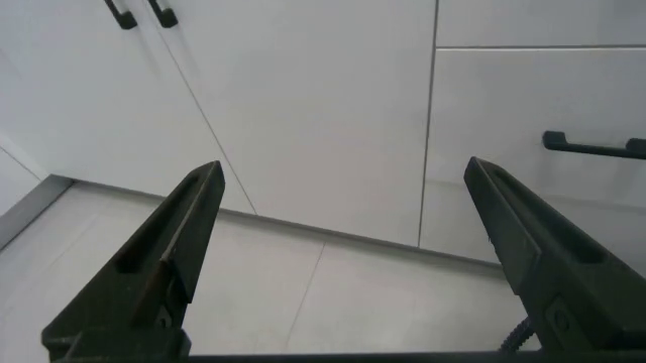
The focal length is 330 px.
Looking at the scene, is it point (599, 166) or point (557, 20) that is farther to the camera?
point (599, 166)

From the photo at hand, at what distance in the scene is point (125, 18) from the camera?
0.474 meters

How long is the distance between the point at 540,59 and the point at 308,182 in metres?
0.411

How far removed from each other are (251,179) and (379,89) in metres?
0.358

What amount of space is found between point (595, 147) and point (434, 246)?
34.3cm

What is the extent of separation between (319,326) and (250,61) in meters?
0.560

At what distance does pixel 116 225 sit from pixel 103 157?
266 millimetres

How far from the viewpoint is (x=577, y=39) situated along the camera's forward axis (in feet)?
1.086

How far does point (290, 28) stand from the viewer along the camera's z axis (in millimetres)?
418

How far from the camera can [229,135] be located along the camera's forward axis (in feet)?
2.010

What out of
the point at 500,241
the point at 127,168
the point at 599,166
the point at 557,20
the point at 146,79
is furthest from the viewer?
the point at 127,168

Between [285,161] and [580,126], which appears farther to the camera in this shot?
[285,161]

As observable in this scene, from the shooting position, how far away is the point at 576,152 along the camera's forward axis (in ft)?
1.305

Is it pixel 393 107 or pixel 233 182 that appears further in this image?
pixel 233 182

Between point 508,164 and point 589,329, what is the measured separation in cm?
45.0

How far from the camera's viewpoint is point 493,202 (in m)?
0.113

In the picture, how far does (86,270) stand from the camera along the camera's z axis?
3.041 ft

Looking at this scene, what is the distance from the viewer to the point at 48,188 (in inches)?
43.42

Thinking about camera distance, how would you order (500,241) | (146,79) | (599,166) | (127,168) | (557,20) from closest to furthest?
(500,241) < (557,20) < (599,166) < (146,79) < (127,168)

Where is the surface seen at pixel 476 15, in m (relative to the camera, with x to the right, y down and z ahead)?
(0.163, -0.179, 0.343)

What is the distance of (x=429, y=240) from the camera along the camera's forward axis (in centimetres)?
66.3

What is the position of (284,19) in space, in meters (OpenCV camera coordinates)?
(-0.046, -0.208, 0.411)

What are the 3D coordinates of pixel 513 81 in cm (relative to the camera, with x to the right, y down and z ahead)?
(22.3, -12.2, 38.1)
